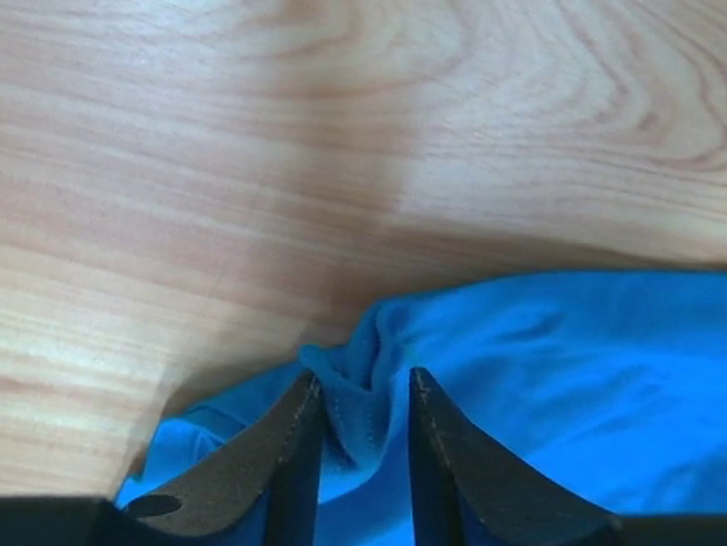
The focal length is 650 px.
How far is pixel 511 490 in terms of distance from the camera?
8.0 cm

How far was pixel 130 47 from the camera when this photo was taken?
0.408ft

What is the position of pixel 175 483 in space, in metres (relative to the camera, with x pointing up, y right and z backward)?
(-0.027, -0.024, -0.082)

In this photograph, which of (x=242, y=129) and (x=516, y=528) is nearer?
(x=516, y=528)

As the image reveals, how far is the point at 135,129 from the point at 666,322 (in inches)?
5.54

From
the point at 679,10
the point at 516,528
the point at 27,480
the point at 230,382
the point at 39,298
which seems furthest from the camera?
the point at 27,480

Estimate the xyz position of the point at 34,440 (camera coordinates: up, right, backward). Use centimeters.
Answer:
(-5.1, -9.9, -19.4)

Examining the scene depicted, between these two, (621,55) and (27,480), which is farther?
(27,480)

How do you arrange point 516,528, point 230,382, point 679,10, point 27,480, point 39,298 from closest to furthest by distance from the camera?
point 516,528 → point 679,10 → point 39,298 → point 230,382 → point 27,480

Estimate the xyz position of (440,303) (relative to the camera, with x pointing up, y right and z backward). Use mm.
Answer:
(-8, 19, -164)

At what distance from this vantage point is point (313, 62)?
0.13 metres

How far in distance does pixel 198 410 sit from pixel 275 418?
85mm

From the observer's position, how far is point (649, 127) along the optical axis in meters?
0.14

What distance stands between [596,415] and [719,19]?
11.5cm

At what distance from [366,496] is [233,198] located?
0.11 metres

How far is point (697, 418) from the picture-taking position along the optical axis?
0.20 m

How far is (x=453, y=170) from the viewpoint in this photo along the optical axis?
145 millimetres

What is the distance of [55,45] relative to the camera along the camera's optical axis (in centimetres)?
12.3

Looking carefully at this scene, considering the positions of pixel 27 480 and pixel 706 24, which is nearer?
pixel 706 24

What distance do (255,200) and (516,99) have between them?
0.198ft

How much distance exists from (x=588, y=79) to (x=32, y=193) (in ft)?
0.40

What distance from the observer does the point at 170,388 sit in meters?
0.18

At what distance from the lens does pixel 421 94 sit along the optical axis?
5.25 inches
